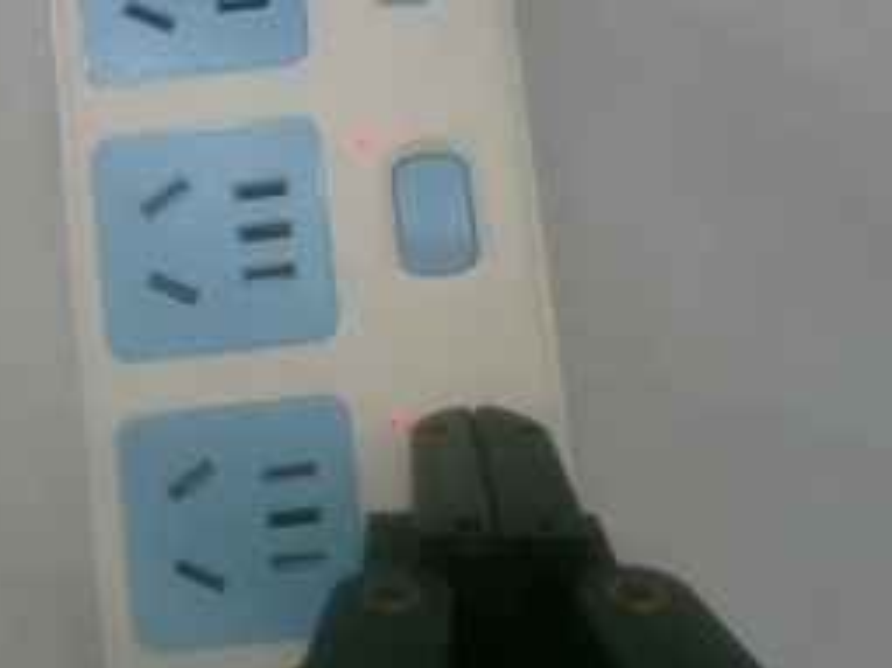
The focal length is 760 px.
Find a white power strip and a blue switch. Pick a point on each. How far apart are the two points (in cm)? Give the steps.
White power strip: at (309, 264), depth ≈ 11.0 cm
Blue switch: at (435, 222), depth ≈ 11.1 cm
Difference across the image ≈ 1.9 cm
Depth difference = 11.1 - 11.0 = 0.1 cm
Total distance = sqrt(difference across the image^2 + depth difference^2) = sqrt(1.9^2 + 0.1^2) = 1.9 cm
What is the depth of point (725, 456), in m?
0.136
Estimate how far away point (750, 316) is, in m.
0.137
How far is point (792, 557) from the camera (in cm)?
13.4
